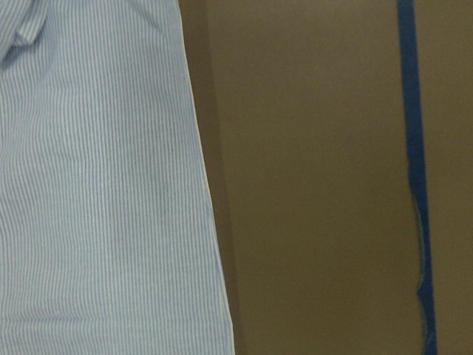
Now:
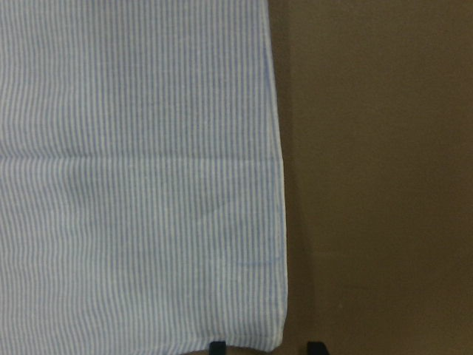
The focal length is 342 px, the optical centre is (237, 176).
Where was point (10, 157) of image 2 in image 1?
[48, 319]
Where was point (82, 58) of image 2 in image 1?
[95, 251]
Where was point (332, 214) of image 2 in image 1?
out of view
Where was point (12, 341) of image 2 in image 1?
out of view
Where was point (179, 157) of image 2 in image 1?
[162, 320]
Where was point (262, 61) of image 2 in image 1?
[215, 254]
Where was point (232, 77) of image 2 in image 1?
[195, 264]
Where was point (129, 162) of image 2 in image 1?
[128, 323]
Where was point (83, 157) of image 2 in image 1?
[97, 320]
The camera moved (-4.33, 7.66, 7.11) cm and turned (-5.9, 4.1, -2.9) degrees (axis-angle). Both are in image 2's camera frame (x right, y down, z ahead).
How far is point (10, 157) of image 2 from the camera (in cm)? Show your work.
In image 1: (48, 319)
Lens distortion: small
With the camera's turn undone = (48, 319) rotated by (5.9, -4.1, 2.9) degrees = (16, 274)
Shift in y = 274 - 157 = 117 px
Pixels from centre = 274 - 176 = 98 px
Depth = (focal length × move down - pixels from centre × move ahead) / shift = (342 × 7.66 - 98 × 7.11) / 117 = (2619.72 - 696.78) / 117 = 1922.94 / 117 = 16.4 cm
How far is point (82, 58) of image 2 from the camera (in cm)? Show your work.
In image 1: (95, 251)
Lens distortion: small
With the camera's turn undone = (95, 251) rotated by (5.9, -4.1, 2.9) degrees = (65, 209)
Shift in y = 209 - 58 = 151 px
Pixels from centre = 209 - 176 = 33 px
Depth = (focal length × move down - pixels from centre × move ahead) / shift = (342 × 7.66 - 33 × 7.11) / 151 = (2619.72 - 234.63) / 151 = 2385.09 / 151 = 15.8 cm
